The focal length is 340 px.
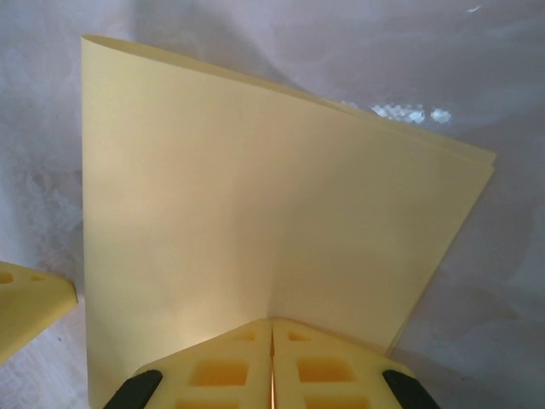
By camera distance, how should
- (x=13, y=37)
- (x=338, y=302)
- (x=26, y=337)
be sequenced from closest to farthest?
(x=338, y=302) < (x=13, y=37) < (x=26, y=337)

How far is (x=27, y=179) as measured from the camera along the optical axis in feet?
0.48

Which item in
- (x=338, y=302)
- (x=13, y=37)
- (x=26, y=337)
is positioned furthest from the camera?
(x=26, y=337)

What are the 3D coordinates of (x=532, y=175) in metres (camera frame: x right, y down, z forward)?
(0.040, -0.005, 0.051)

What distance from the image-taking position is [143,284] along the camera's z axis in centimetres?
10.9

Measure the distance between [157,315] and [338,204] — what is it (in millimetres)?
77

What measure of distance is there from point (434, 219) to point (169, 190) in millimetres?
62

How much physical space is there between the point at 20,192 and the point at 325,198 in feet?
0.50

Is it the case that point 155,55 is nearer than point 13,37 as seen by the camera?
Yes

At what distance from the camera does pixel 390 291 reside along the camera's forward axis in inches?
2.66

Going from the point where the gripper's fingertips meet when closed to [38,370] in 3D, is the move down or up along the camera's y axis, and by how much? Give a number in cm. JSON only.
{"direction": "down", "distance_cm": 7.6}

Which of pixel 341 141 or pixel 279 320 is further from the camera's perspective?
pixel 279 320

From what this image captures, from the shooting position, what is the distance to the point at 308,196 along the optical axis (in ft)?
0.23

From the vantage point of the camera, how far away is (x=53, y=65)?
0.11 m

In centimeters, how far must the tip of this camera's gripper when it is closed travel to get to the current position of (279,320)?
1.0

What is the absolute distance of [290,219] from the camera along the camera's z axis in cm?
7.2

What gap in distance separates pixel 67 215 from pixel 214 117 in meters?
0.10

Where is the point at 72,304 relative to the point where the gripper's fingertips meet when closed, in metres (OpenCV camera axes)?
(-0.092, 0.009, 0.058)

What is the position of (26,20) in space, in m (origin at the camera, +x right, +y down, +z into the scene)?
(-0.080, -0.061, 0.108)

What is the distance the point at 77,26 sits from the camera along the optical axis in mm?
96

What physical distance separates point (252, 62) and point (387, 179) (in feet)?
0.12

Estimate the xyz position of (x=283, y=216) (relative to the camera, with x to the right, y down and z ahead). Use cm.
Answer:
(0.2, 0.2, 7.3)

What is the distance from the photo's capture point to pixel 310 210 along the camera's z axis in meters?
0.07

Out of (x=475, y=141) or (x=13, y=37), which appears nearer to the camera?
(x=475, y=141)

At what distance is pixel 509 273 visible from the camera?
0.186 feet

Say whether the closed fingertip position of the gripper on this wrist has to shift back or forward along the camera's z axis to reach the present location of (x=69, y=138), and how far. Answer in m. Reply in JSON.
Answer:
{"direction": "forward", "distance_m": 0.023}
